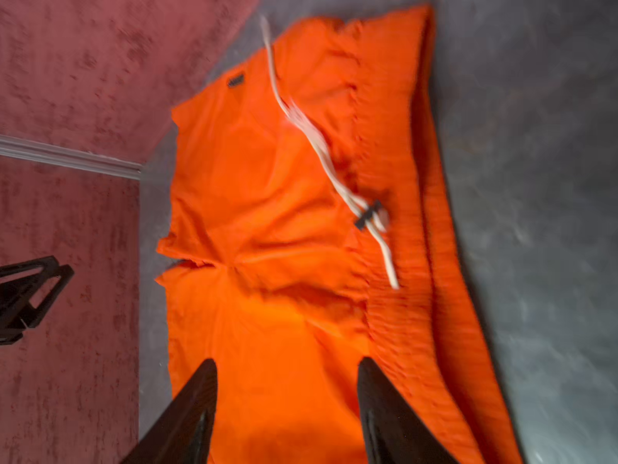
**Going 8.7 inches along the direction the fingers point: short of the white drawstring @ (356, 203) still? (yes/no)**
no

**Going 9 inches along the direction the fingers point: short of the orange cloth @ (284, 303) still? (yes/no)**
no

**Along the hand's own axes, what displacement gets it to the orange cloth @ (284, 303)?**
0.3 centimeters to the right, 9.7 centimeters down and 14.0 centimeters forward

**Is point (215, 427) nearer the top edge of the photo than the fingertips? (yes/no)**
no

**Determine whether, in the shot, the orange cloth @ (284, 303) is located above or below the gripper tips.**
above

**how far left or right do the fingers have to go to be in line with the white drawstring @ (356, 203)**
5.9 centimeters to the right

